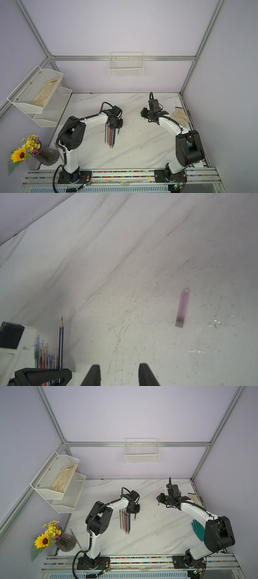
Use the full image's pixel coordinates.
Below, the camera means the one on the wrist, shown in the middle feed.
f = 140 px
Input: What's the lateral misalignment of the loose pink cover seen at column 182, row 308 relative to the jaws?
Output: Right by 3.5 in.
